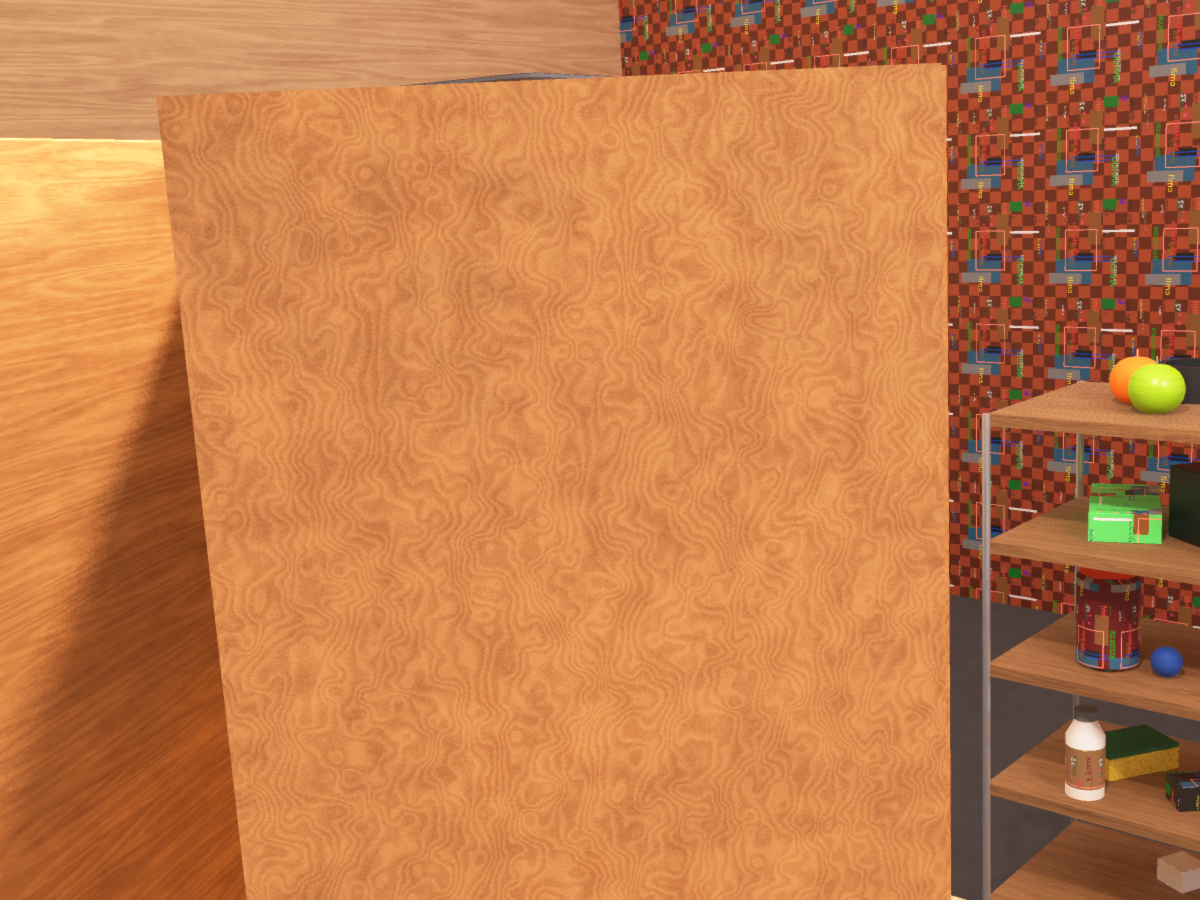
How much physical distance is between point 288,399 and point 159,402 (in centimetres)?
31.5

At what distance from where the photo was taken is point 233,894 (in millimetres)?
803

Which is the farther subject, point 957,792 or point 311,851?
point 957,792

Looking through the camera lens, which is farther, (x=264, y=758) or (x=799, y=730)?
(x=799, y=730)

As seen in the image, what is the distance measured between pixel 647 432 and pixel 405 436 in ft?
0.266

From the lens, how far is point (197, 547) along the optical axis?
76.7 cm

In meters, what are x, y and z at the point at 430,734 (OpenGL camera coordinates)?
(-0.058, -0.097, -0.474)

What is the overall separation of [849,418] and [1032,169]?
10.871 feet

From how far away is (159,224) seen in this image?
73.2 cm

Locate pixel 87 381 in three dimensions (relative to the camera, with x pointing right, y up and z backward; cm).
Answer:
(-24.7, 3.3, -67.1)

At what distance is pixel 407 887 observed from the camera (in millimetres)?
483

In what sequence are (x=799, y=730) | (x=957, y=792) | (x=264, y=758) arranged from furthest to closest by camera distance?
(x=957, y=792), (x=799, y=730), (x=264, y=758)

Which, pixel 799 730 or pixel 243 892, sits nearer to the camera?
pixel 799 730

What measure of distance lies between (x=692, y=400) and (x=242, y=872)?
19.45 inches

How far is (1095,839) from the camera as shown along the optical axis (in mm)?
2115

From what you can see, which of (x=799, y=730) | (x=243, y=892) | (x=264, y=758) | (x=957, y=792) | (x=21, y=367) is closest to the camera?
(x=264, y=758)

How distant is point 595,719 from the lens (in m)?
0.485

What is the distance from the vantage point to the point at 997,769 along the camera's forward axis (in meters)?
2.810

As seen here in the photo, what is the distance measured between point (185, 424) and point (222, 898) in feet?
0.889

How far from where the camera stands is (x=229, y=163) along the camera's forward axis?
42.8 cm

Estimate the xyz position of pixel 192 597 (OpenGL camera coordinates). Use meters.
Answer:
(-0.223, -0.081, -0.762)

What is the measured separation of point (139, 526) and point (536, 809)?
1.059 ft

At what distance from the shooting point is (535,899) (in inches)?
19.41
